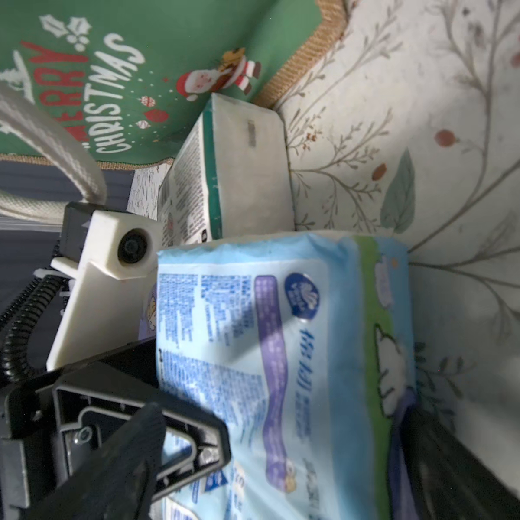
- Distance of the blue pack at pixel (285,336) from the lens? Report lengths in centimeters. Roughly is fine.
= 9
- Is the pointing axis of your fingers within 4.9 centimeters of the blue pack?
= Yes
